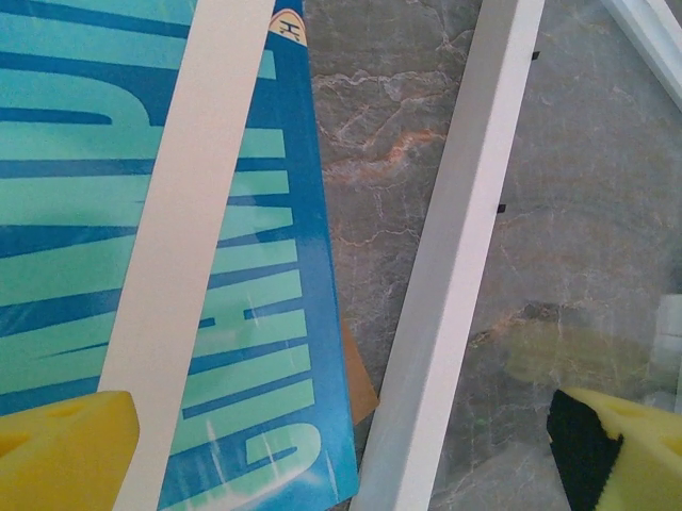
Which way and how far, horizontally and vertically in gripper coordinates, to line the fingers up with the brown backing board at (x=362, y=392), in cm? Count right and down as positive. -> [0.9, 5.8]
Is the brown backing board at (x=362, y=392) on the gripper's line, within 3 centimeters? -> No.
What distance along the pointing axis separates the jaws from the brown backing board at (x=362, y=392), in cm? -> 6.6
